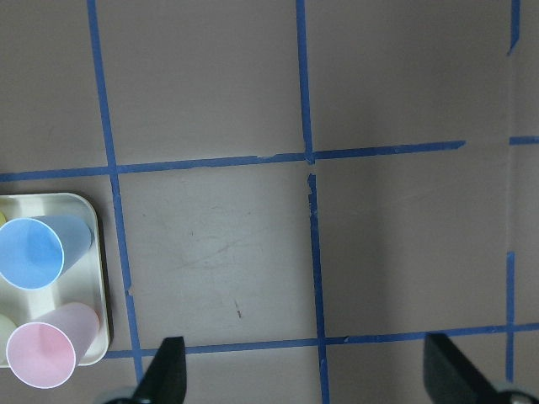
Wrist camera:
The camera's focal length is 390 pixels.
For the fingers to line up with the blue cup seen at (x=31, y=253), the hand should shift 29.0 cm to the left.
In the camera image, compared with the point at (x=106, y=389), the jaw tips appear higher.
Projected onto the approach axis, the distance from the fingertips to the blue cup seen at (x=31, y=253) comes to 28.2 cm.
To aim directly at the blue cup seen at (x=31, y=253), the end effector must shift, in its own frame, down.
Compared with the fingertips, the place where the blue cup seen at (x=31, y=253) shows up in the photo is higher.
